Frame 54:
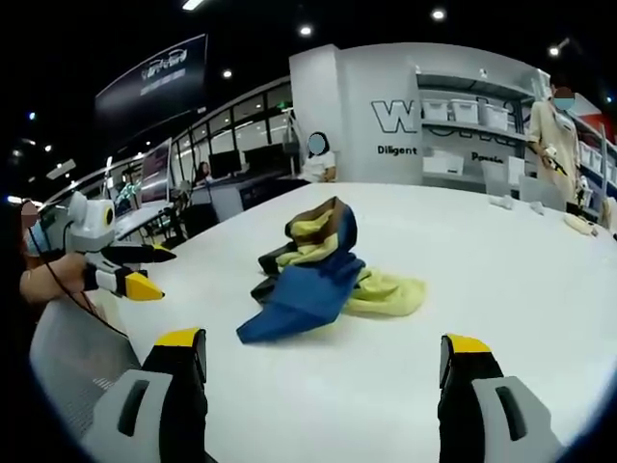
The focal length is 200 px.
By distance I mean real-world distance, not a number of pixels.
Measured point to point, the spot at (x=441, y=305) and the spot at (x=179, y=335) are 0.30 meters apart.
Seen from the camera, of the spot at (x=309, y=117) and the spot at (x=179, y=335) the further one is the spot at (x=309, y=117).
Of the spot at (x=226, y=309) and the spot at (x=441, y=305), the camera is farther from the spot at (x=226, y=309).
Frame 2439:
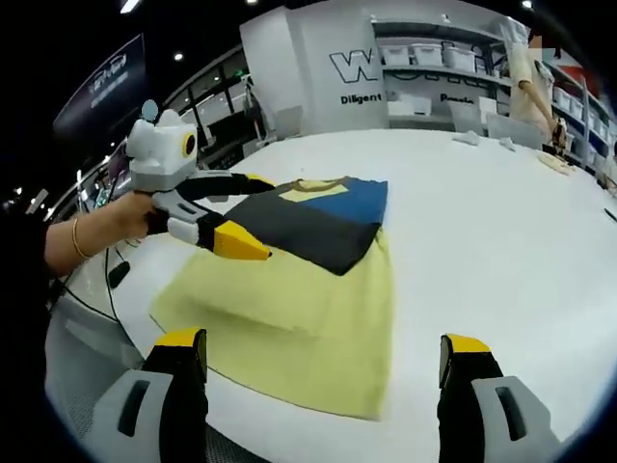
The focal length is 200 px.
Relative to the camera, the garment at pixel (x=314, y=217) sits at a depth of 0.35 meters.
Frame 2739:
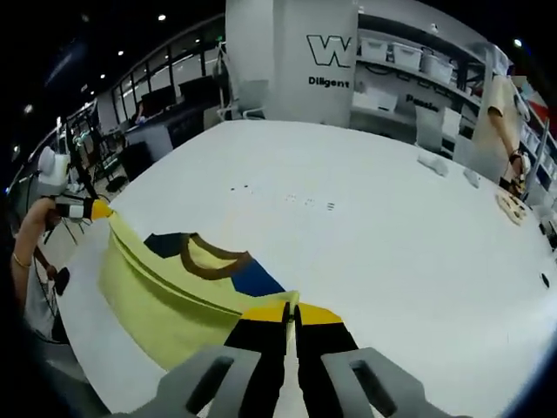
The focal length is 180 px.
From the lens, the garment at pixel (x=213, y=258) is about 0.28 meters away.
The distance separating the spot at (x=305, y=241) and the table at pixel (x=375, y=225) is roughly 0.14 meters.
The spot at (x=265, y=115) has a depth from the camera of 1.86 meters.
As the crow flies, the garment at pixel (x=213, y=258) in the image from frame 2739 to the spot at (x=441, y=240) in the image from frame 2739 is 0.45 meters.
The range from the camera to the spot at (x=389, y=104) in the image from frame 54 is 2.09 meters.
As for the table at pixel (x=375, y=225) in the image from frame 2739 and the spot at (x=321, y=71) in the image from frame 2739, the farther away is the spot at (x=321, y=71) in the image from frame 2739.
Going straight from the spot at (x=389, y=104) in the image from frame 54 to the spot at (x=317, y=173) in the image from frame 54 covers 1.37 meters.
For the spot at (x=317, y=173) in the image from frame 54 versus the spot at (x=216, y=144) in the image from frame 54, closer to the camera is the spot at (x=317, y=173) in the image from frame 54.
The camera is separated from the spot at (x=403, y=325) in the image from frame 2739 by 0.19 meters.
